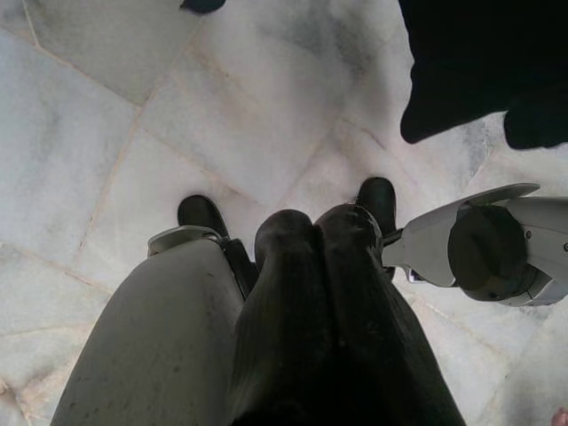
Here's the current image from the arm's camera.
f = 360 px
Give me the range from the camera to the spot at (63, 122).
55.1 centimetres from the camera.
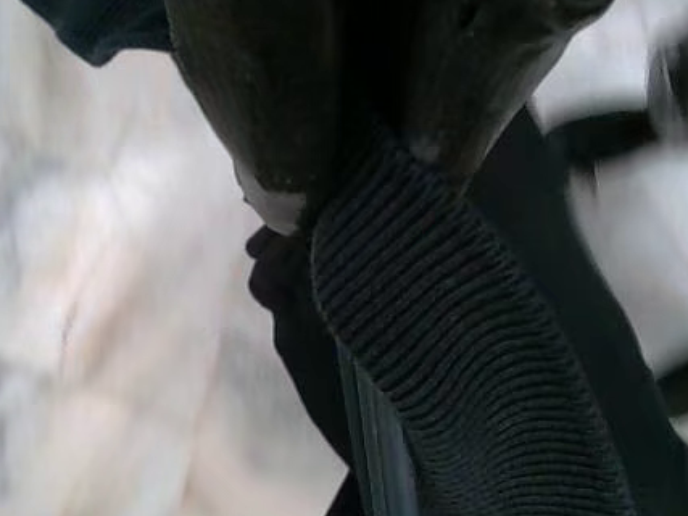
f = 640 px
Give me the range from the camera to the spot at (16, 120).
82.2 centimetres from the camera.
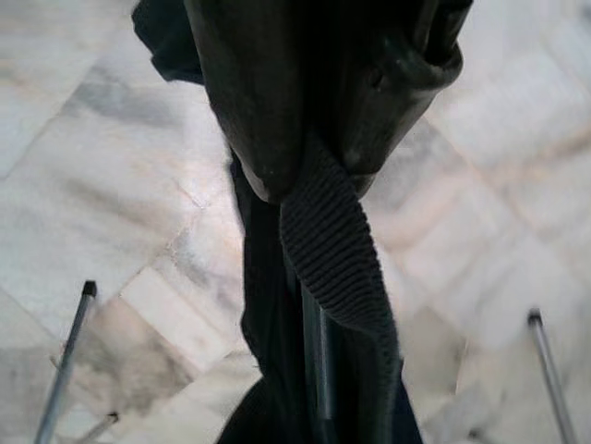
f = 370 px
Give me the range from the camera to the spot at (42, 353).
95.1 centimetres from the camera.
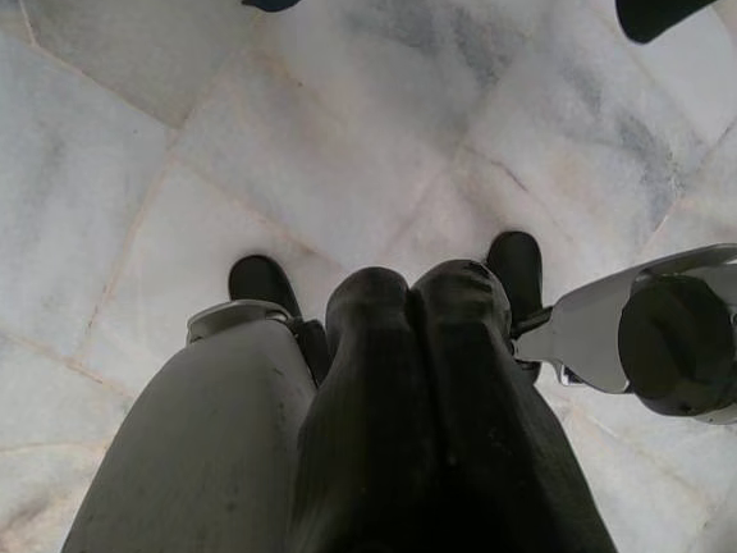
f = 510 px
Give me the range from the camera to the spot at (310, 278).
60.8 centimetres from the camera.
